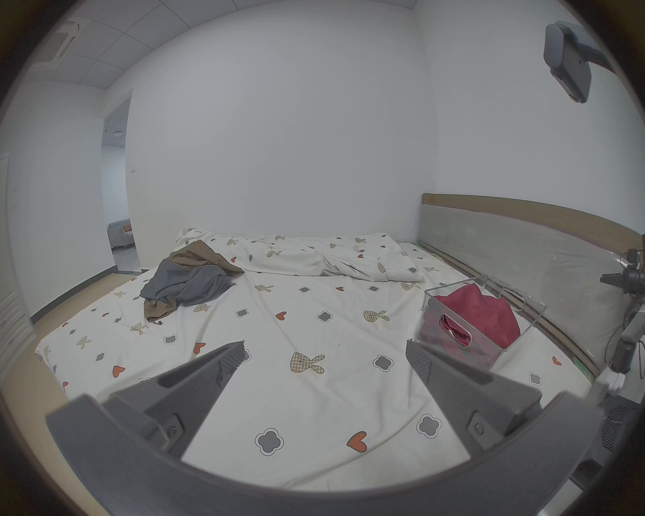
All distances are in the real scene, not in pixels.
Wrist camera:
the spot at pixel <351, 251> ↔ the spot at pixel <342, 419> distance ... 84 centimetres
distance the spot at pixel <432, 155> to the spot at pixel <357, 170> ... 67 centimetres
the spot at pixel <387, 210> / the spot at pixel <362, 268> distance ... 74 centimetres
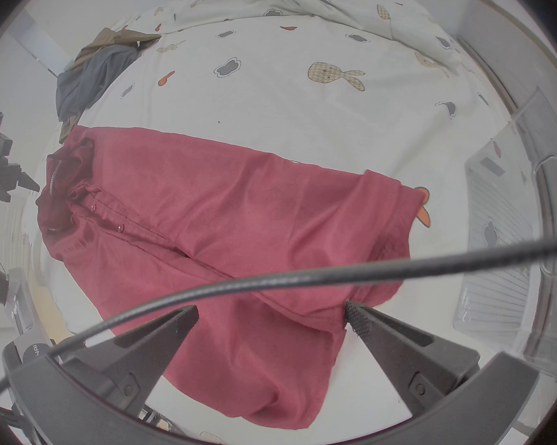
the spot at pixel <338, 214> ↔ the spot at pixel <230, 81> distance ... 24 centimetres
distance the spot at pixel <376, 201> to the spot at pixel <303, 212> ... 5 centimetres
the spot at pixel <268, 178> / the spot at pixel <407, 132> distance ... 17 centimetres
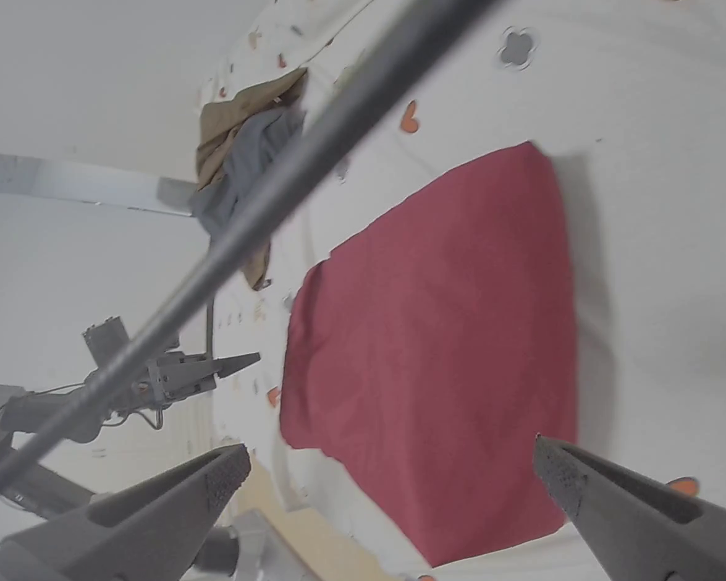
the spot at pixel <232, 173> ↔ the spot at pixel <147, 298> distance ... 294 centimetres
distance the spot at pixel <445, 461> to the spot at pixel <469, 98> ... 30 centimetres
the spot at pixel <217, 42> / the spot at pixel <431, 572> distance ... 159 centimetres
